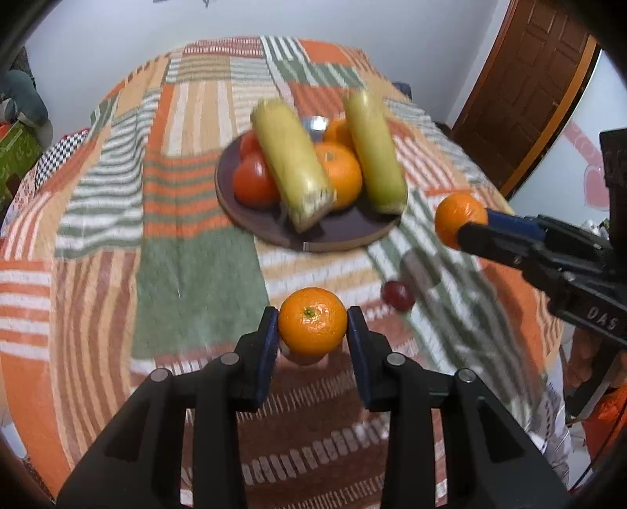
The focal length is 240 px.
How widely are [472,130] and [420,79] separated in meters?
0.657

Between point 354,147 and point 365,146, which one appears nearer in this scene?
point 365,146

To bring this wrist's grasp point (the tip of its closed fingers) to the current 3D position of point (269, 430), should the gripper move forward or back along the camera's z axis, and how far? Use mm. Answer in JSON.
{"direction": "back", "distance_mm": 22}

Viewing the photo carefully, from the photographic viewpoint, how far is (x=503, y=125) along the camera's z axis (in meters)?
1.243

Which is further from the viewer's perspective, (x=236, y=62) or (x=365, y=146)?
(x=236, y=62)

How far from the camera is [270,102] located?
16.4cm

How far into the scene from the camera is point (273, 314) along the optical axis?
4.30 inches

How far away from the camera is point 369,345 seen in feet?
0.284

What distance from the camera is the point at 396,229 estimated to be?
0.682ft

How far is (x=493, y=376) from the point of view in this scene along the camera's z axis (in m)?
0.130

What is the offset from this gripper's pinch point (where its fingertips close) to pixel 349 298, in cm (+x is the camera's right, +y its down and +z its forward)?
(2.5, -0.2, 3.7)

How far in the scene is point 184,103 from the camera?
267mm

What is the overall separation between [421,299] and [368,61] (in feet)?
2.339

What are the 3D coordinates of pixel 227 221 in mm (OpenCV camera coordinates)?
(-74, -27, 195)

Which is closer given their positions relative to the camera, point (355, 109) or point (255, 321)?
point (255, 321)

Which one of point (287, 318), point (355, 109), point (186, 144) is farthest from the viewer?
point (186, 144)

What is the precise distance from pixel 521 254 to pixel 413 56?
177.7 cm

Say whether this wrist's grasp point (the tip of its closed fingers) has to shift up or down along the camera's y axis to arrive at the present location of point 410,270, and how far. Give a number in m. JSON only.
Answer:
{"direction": "up", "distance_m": 0.020}

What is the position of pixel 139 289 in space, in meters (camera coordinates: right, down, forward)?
(-0.136, 0.028, 0.150)

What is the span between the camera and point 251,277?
0.168m

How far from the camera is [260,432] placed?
0.353 feet

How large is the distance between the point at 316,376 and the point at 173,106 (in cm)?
37.9

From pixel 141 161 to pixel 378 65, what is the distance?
5.135 ft

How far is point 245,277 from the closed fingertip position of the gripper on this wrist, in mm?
64

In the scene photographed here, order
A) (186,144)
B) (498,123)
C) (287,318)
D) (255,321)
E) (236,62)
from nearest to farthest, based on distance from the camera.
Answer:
(287,318) → (255,321) → (186,144) → (236,62) → (498,123)

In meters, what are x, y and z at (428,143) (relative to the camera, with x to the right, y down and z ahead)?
(0.183, -0.177, 0.327)

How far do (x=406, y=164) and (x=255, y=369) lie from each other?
284 mm
